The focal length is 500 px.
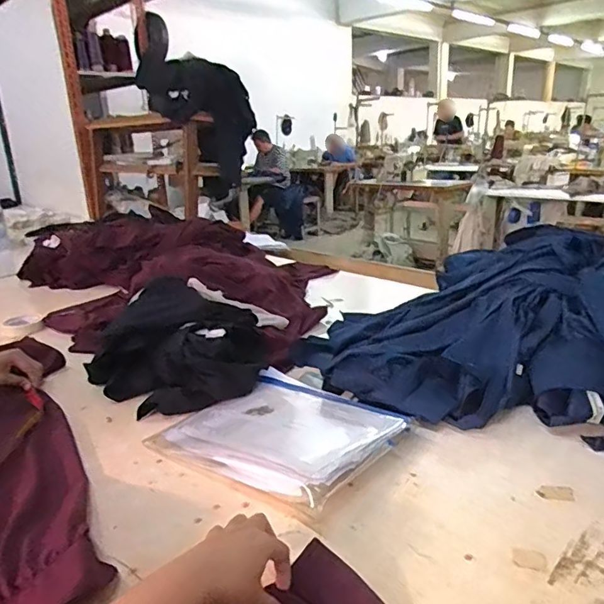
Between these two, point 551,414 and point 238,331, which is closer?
point 551,414

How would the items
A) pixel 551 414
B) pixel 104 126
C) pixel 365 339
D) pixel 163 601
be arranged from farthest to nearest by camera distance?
1. pixel 104 126
2. pixel 365 339
3. pixel 551 414
4. pixel 163 601

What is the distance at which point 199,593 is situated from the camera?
0.398 m

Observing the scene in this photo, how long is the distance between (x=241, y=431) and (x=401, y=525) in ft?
0.906

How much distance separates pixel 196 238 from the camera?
5.187ft

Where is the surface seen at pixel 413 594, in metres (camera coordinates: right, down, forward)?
(0.108, 0.283, 0.488)

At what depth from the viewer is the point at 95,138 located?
8.642 ft

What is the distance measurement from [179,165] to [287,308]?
4.197 ft

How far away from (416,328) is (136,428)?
1.635 ft

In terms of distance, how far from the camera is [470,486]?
0.633m

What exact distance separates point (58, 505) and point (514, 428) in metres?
0.634

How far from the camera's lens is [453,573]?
51.0 centimetres

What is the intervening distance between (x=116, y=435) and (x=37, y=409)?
7.28 inches

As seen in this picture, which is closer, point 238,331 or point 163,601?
point 163,601

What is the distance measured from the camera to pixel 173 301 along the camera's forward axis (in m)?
0.989

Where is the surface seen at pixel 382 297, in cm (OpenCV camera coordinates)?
(24.5, -1.4, 154.2)

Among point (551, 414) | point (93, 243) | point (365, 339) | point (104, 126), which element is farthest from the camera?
point (104, 126)

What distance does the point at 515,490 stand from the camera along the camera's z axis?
2.040 ft

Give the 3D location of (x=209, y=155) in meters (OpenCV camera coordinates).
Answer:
(-0.414, -0.652, 2.248)

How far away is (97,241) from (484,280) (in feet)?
3.632

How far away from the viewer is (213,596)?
405 millimetres

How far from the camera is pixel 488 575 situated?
1.661 feet

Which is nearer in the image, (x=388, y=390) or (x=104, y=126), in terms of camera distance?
(x=388, y=390)
